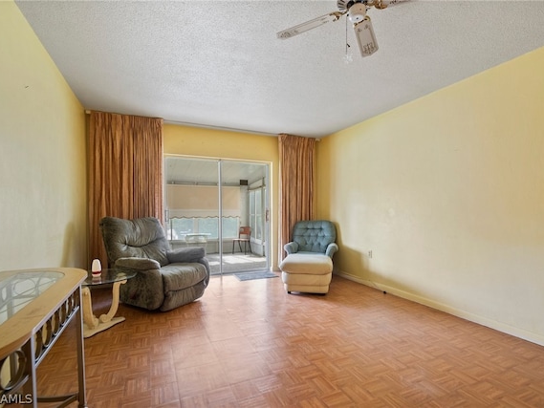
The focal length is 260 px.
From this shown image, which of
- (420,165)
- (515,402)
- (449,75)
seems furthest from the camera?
(420,165)

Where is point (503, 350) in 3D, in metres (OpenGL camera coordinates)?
(1.90, -1.20, -2.16)

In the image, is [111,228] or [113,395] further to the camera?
[111,228]

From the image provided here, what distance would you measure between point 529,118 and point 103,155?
187 inches

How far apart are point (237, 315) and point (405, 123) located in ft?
10.3

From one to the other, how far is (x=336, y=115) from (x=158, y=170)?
273 cm

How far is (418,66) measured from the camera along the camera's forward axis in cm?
246

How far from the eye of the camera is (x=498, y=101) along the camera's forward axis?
98.0 inches

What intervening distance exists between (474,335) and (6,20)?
4261mm

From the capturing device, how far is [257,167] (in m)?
4.98

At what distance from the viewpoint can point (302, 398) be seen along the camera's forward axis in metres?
1.59

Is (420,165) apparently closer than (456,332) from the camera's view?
No

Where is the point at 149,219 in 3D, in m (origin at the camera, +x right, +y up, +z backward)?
(-1.70, -0.21, -3.61)

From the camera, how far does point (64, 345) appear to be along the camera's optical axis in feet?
7.29

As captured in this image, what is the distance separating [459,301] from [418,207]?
1.10 m

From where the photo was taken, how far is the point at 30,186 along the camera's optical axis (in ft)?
6.26

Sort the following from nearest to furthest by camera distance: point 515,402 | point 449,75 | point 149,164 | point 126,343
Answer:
point 515,402, point 126,343, point 449,75, point 149,164

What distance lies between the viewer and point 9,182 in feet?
5.35

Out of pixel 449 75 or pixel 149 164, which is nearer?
pixel 449 75

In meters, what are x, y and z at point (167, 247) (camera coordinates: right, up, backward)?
(-1.43, -0.60, -3.56)

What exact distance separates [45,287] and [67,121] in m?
2.31

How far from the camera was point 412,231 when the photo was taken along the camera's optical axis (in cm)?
331

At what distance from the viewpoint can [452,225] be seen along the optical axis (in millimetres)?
2878
